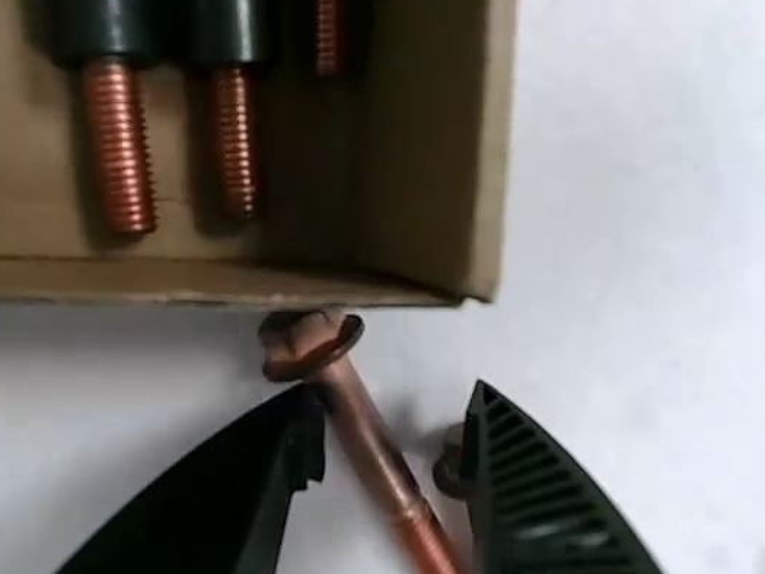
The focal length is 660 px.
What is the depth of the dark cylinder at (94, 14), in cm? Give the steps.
True span ≈ 2.1 cm
Opposite edges: (40, 15), (158, 13)
Apparent span = √((158 − 40)² + (15 − 13)²) = 118 px
Depth = focal length × true span / apparent span = 660 × 2.1 / 118 = 11.7 cm
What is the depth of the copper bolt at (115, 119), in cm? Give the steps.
True span ≈ 3.0 cm
Opposite edges: (106, 58), (133, 234)
Apparent span = √((133 − 106)² + (234 − 58)²) = 178 px
Depth = focal length × true span / apparent span = 660 × 3.0 / 178 = 11.1 cm
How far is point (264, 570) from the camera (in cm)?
10.2
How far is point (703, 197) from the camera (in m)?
0.149
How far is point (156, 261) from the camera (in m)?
0.123
